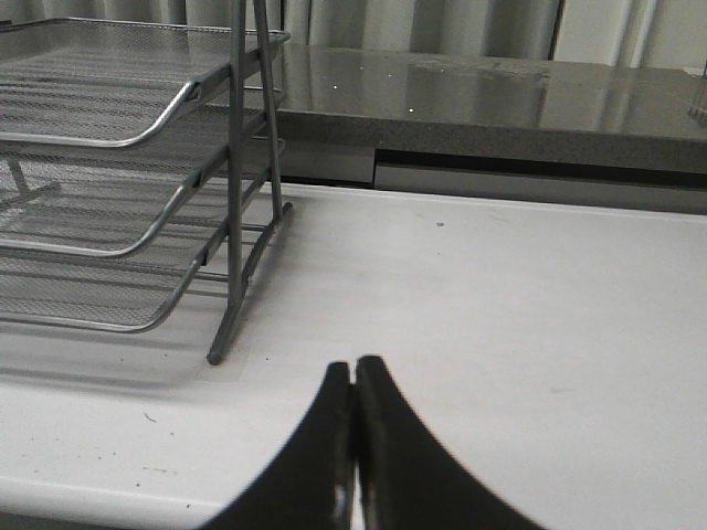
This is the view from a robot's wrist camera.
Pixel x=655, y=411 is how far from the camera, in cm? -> 36.9
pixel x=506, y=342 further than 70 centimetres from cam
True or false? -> false
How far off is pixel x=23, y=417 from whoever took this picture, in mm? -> 333
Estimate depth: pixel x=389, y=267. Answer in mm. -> 523
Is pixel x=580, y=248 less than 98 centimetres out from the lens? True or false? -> true
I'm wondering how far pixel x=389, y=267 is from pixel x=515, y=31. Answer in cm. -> 87.8
